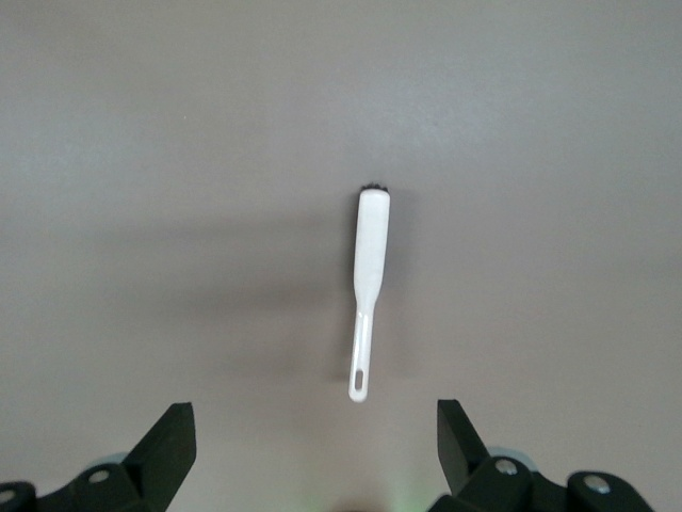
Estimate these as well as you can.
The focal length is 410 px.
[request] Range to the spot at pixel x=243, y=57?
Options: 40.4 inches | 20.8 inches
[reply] 20.8 inches
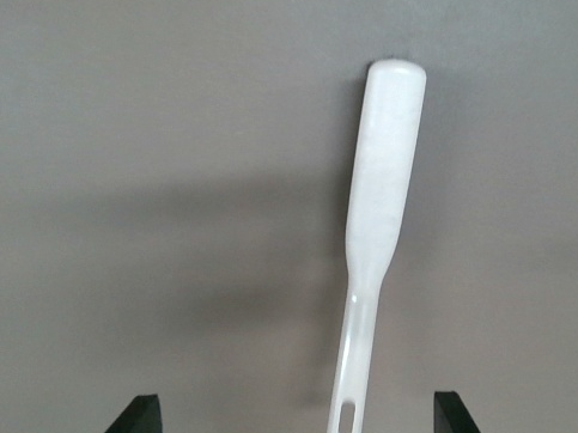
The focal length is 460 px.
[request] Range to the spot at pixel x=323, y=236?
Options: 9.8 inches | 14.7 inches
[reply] 14.7 inches
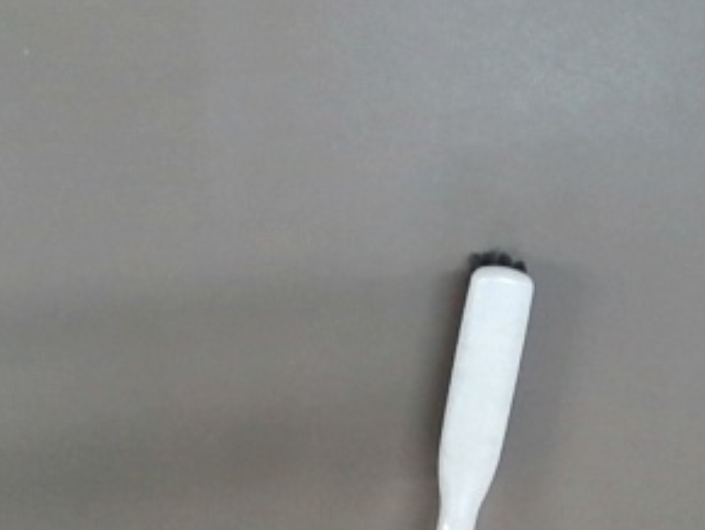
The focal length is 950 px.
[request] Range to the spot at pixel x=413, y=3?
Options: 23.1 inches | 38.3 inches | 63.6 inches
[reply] 23.1 inches
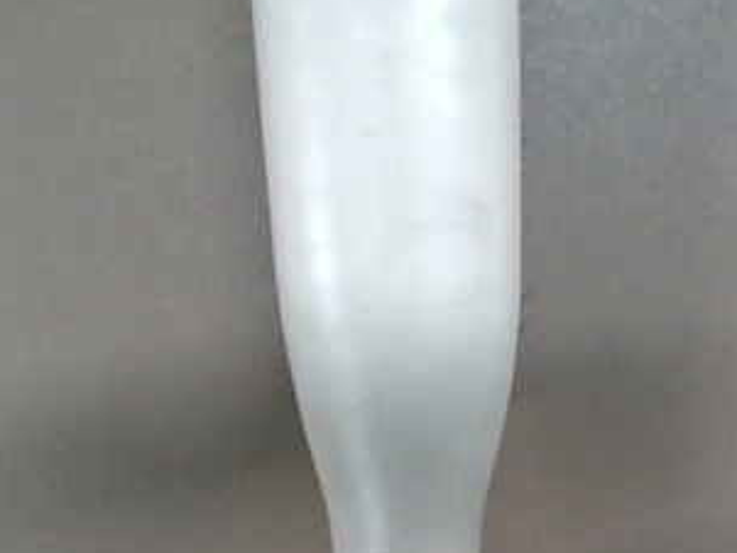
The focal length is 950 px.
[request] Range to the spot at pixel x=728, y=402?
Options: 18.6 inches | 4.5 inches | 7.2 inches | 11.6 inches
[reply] 7.2 inches
